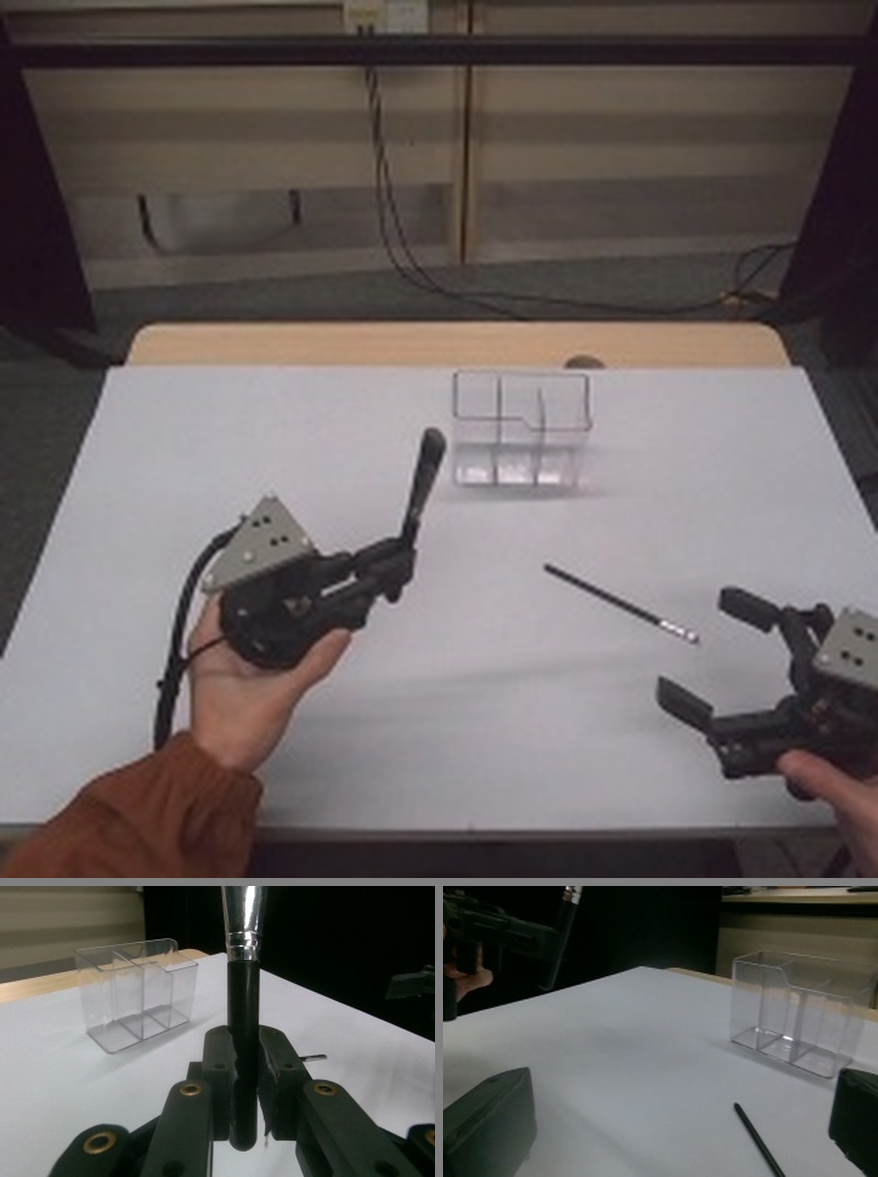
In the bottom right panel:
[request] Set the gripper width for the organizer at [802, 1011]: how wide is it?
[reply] ~13.0 centimeters
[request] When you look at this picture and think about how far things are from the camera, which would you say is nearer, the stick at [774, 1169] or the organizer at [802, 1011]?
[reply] the stick
